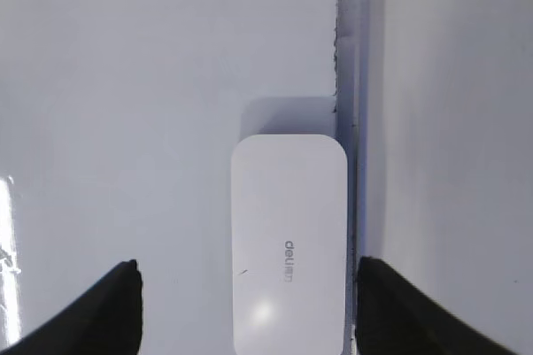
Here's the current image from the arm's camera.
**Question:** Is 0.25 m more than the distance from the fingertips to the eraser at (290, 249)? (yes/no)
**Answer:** yes

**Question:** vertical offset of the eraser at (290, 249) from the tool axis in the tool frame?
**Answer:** down 0.047 m

